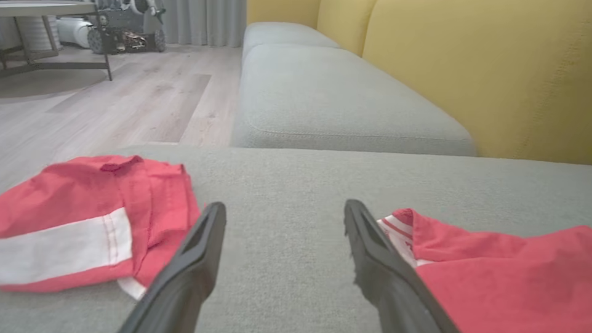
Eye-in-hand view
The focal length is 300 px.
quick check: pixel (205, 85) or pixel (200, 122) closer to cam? It's pixel (200, 122).
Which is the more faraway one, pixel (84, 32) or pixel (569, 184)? Pixel (84, 32) lies farther out.
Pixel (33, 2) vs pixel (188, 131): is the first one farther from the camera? Yes
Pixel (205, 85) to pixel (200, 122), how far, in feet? Around 2 feet.
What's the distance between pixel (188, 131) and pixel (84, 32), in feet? Somewhere around 7 feet.
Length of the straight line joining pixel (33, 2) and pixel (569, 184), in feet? Just about 8 feet.
